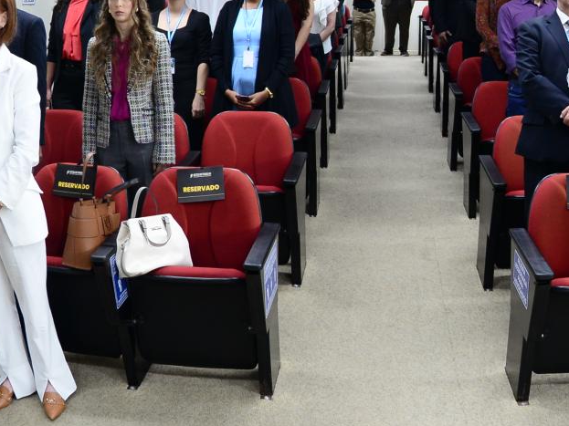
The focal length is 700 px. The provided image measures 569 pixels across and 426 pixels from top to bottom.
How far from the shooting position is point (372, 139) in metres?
7.02

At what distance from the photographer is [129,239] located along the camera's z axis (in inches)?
118

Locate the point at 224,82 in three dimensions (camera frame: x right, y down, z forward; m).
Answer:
(-0.37, -0.85, 4.52)

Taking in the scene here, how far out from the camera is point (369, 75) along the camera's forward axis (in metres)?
10.7

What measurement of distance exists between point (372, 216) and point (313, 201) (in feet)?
1.44

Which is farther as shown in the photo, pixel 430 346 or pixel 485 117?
pixel 485 117

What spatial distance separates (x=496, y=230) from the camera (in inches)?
151

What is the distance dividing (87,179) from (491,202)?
6.76 feet

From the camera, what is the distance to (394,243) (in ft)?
15.2

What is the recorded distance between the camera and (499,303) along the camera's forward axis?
3.80 meters

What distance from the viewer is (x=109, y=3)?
11.2ft

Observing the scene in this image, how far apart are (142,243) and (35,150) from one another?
55 cm

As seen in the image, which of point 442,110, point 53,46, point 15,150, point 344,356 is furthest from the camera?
point 442,110

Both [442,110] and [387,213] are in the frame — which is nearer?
[387,213]

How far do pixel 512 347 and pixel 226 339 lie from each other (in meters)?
1.24

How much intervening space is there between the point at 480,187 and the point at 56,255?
7.75 feet

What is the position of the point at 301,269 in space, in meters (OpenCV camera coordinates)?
(0.12, 0.31, 4.17)

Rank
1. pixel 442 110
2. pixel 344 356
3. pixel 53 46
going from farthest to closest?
1. pixel 442 110
2. pixel 53 46
3. pixel 344 356

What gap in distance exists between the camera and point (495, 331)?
3526 mm

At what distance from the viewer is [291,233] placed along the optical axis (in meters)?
3.98

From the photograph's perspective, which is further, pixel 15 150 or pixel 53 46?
pixel 53 46

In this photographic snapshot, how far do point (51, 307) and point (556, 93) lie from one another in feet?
8.21

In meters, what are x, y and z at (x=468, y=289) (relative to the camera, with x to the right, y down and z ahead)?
(1.06, 0.44, 3.97)
